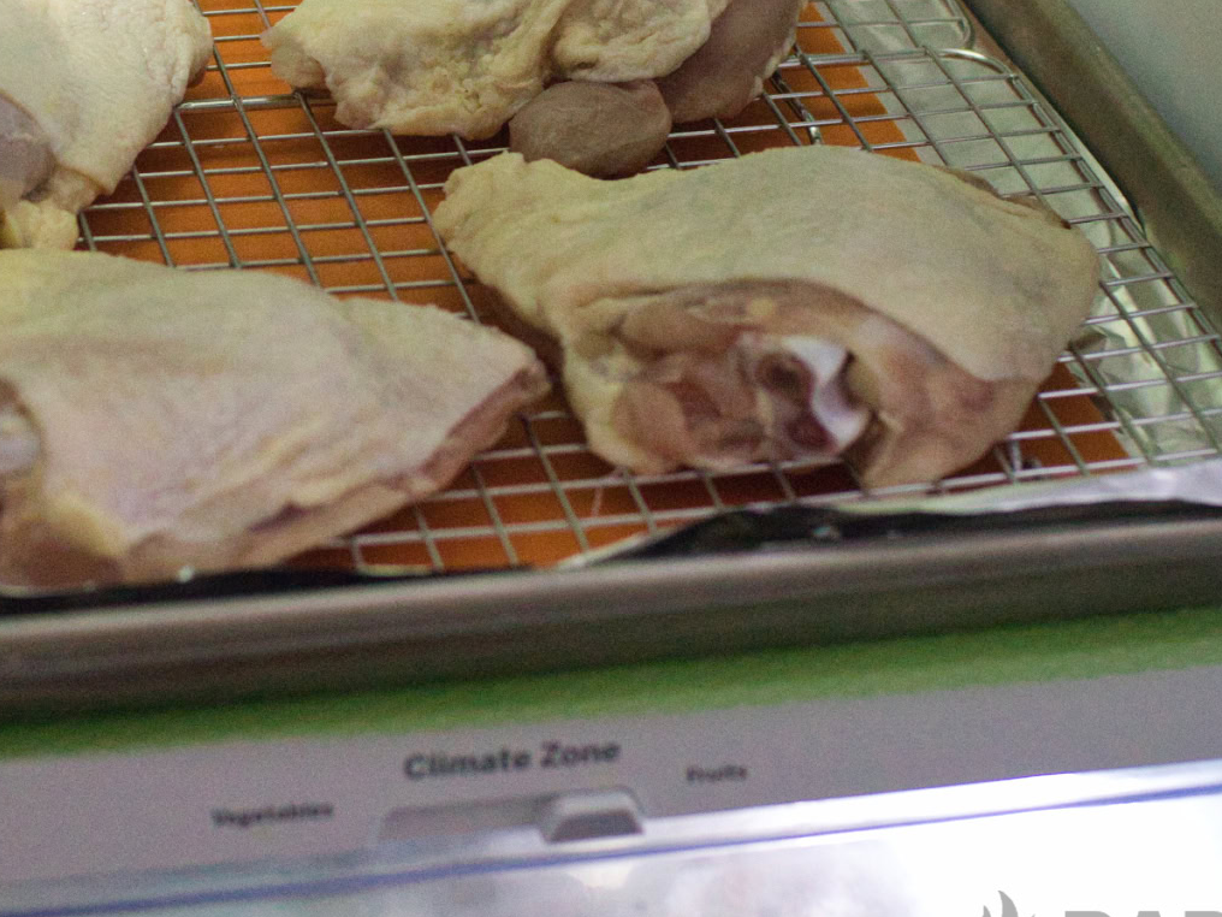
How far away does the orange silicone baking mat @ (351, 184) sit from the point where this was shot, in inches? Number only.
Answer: 31.9
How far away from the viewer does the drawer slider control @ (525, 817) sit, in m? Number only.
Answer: 0.708
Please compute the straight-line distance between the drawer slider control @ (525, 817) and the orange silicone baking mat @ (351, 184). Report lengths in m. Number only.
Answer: 0.148
